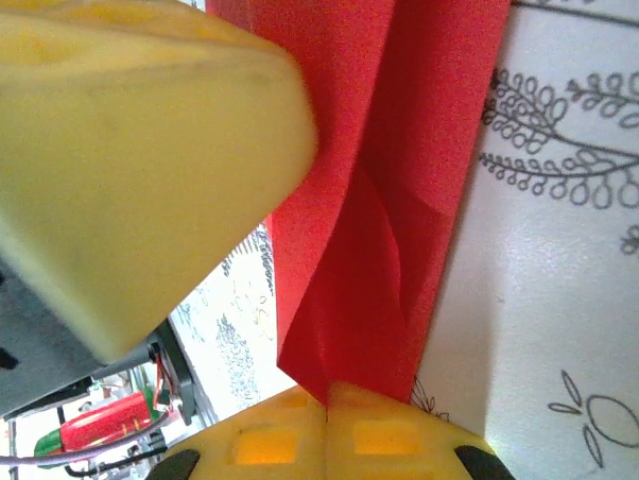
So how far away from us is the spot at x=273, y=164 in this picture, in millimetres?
About 52 millimetres from the camera.
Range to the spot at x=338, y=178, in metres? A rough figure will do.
Looks like 0.07 metres.
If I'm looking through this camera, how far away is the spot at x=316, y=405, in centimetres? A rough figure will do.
8 centimetres.
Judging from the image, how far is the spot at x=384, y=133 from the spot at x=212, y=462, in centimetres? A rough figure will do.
Roughly 5 centimetres in a straight line.
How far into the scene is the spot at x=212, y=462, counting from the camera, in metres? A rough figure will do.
Roughly 0.06 metres from the viewpoint.
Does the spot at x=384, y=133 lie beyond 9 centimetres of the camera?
No.
